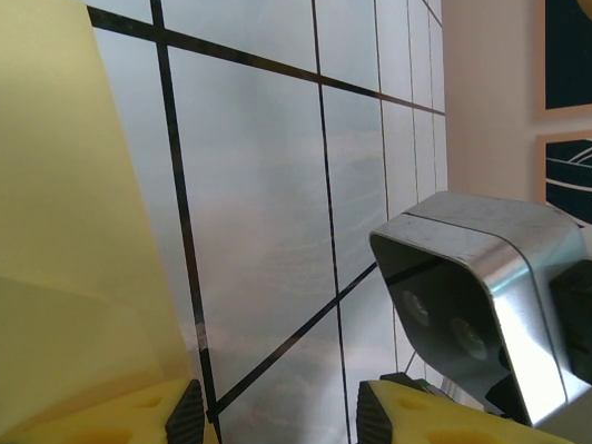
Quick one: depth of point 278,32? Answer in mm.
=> 162 millimetres
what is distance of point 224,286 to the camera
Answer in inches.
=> 5.0 inches
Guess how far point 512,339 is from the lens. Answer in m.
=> 0.081 metres
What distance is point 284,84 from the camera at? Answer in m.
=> 0.164 metres
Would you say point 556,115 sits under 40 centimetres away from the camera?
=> no
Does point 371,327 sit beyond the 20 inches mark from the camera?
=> no
